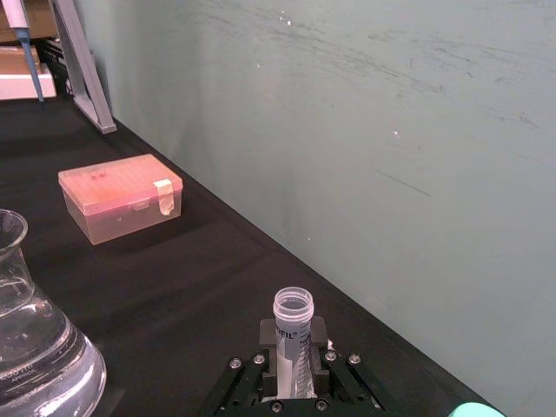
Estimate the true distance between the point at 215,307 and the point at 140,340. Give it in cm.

7.3cm

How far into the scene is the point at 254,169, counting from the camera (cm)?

95.9cm

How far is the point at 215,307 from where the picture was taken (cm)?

33.7cm

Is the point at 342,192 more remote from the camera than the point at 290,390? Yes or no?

yes

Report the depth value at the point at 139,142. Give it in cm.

58.6cm

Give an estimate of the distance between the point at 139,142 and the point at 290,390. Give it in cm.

53.3cm

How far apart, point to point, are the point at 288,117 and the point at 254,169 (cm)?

20.6cm

